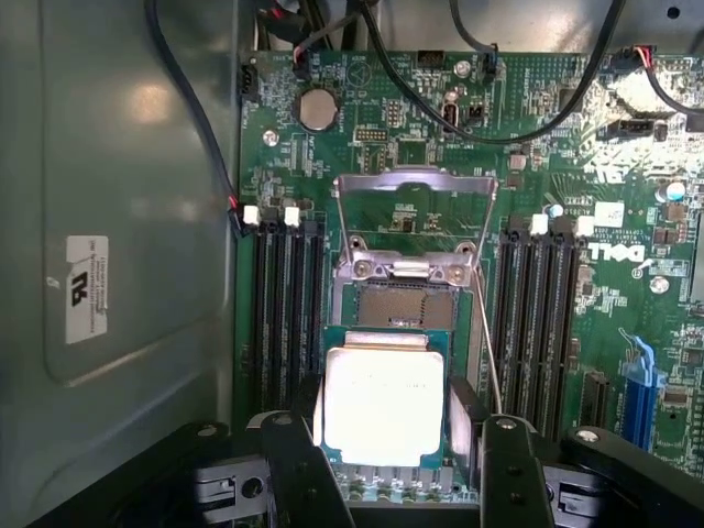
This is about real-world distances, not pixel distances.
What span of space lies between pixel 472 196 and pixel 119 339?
16.5 cm

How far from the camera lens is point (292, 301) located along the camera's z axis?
0.22m

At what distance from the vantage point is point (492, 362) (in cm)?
21.2

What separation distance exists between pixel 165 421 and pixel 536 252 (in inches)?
7.17

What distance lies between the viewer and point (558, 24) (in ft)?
0.70

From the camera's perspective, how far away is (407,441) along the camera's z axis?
5.47 inches

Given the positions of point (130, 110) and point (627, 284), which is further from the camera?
point (627, 284)

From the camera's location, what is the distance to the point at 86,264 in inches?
4.83

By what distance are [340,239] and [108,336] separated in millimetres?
119

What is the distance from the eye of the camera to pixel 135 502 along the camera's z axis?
0.08 metres

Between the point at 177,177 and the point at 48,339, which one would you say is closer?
the point at 48,339

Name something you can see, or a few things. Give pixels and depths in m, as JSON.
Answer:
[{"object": "cpu", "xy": [386, 400], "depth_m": 0.139}]

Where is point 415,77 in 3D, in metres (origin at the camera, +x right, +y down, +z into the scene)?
(0.031, -0.094, 0.212)

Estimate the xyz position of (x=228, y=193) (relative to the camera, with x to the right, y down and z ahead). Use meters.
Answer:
(-0.061, -0.038, 0.214)

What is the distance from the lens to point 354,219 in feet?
0.73

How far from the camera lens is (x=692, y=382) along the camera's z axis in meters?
0.21

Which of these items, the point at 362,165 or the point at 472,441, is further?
the point at 362,165

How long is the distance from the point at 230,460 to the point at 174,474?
14 millimetres
